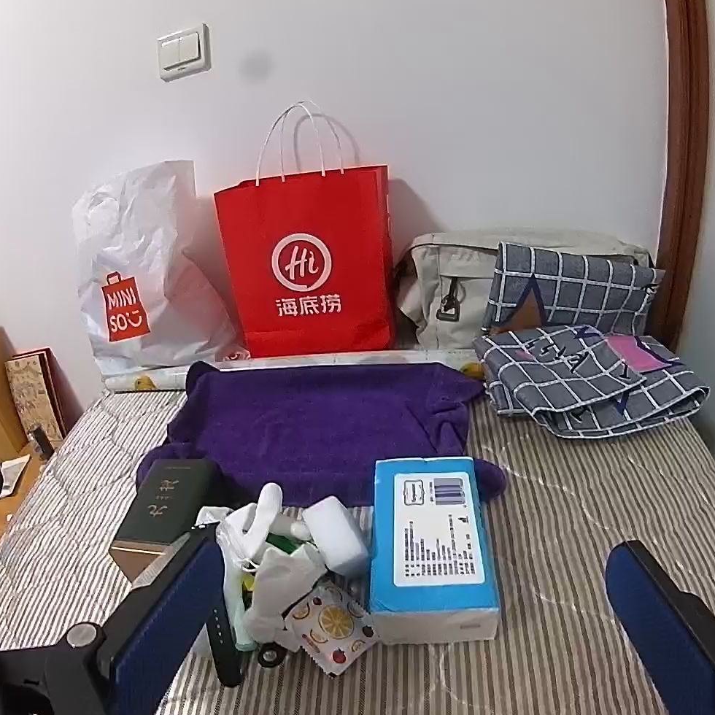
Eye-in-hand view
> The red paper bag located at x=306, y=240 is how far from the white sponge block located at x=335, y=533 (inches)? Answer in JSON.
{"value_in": 16.3}
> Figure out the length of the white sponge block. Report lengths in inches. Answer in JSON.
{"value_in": 2.4}
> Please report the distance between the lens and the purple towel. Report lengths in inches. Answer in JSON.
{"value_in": 20.7}
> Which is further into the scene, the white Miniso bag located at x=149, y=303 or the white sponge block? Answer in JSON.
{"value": "white Miniso bag"}
